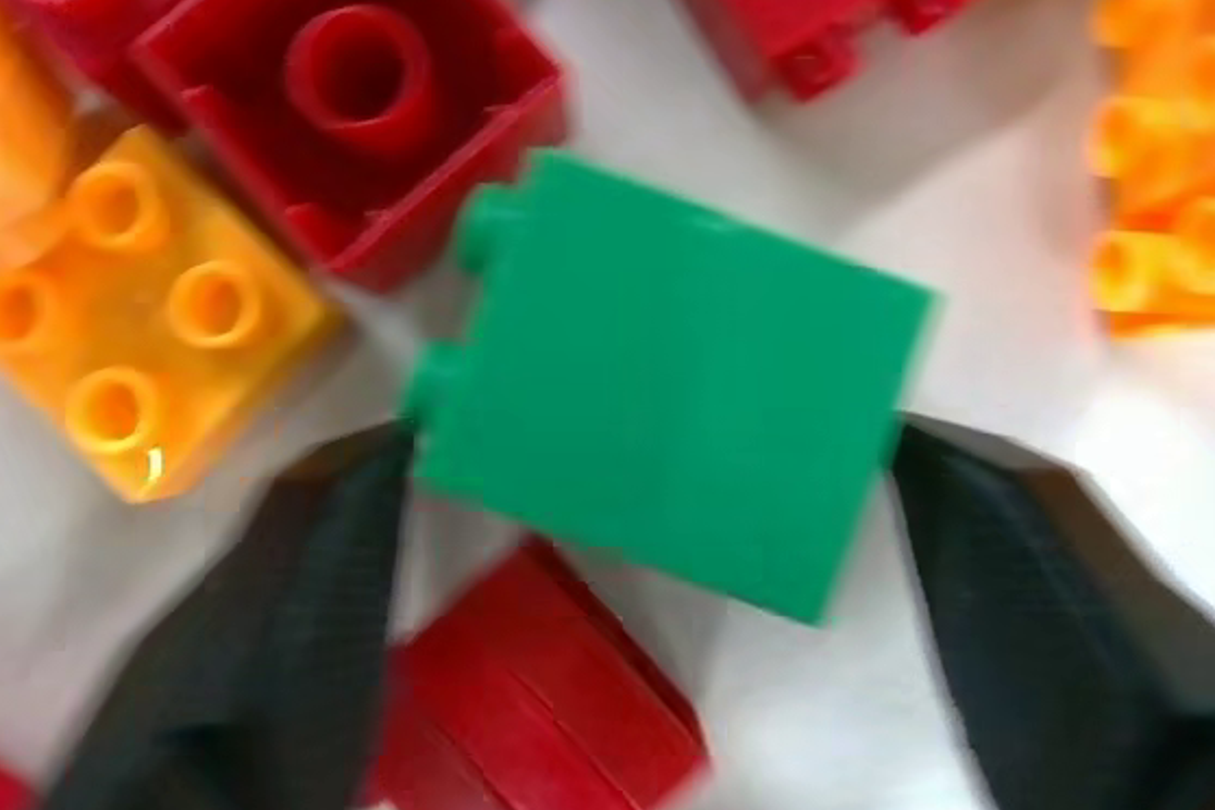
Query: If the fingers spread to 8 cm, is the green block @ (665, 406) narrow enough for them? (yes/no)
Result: Yes.
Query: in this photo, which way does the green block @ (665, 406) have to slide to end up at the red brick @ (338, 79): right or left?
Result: Left.
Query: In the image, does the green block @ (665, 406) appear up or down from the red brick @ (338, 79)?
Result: Down.
